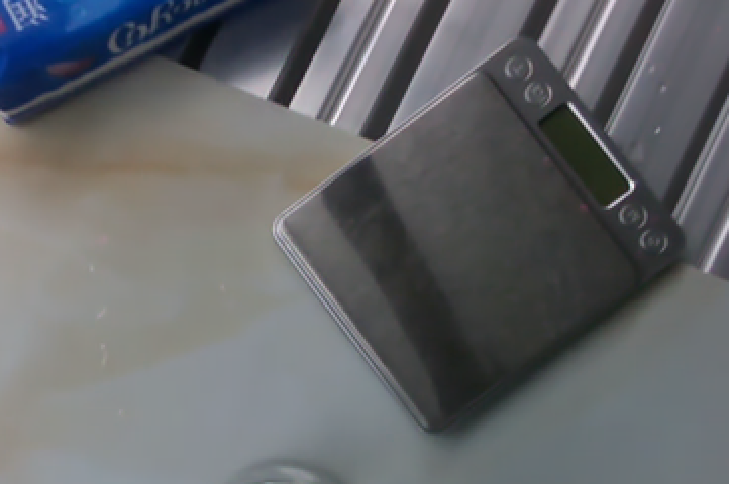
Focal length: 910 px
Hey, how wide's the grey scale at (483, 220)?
12.6 cm
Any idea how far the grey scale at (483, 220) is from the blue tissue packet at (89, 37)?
16.2 cm
